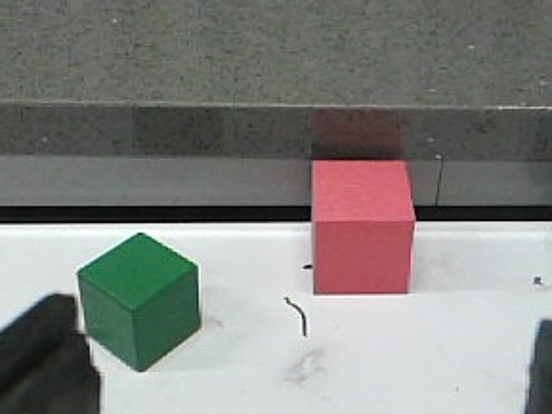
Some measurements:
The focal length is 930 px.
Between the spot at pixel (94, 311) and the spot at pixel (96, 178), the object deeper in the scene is the spot at pixel (96, 178).
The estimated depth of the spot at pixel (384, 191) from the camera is 562 mm.
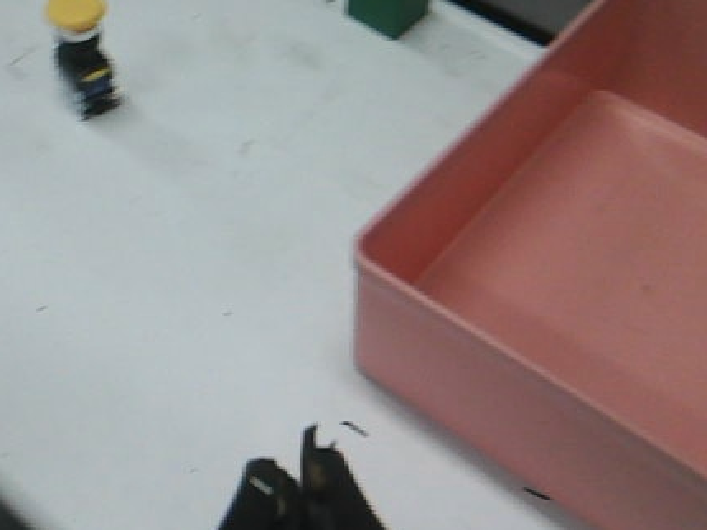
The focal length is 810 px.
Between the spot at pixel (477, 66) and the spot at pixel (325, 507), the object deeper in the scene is the spot at pixel (477, 66).
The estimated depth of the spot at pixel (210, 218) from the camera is 510 mm.
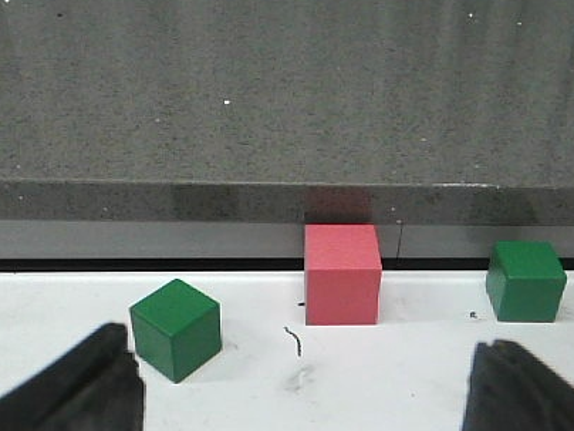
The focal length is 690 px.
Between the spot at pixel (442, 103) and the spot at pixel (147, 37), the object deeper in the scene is the spot at pixel (147, 37).
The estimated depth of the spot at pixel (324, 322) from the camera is 571 mm.
